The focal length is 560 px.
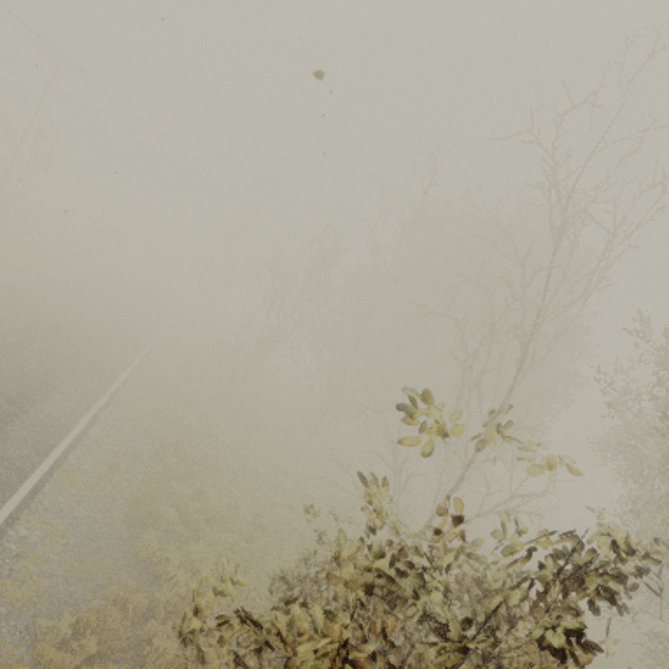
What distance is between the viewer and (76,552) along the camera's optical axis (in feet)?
31.8

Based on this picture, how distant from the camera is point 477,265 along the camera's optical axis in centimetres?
2970

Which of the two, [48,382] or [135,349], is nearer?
[48,382]

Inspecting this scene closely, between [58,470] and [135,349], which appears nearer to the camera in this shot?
[58,470]

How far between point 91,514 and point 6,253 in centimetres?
2533

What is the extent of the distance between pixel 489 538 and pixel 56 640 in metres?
24.7

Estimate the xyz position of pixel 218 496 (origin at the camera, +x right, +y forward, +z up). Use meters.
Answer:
(-3.21, 14.81, -4.41)

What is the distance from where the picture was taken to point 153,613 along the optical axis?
30.8 feet

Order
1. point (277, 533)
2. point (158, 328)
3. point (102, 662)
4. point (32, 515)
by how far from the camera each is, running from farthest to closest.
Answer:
point (158, 328), point (277, 533), point (32, 515), point (102, 662)

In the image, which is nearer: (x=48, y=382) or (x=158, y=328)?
(x=48, y=382)

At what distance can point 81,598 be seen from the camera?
28.5 ft

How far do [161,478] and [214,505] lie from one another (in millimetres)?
1639

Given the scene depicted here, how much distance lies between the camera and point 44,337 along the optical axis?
19.5 m

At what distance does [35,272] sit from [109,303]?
178 inches

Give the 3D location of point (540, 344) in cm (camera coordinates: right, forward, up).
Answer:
(1002, 2942, -54)

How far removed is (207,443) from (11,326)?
8.13 metres

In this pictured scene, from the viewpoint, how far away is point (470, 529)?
89.7 ft

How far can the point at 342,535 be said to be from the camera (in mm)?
3909

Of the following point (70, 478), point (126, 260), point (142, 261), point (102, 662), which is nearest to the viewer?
point (102, 662)

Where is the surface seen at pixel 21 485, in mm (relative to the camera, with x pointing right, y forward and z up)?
(-6192, 10319, -3004)
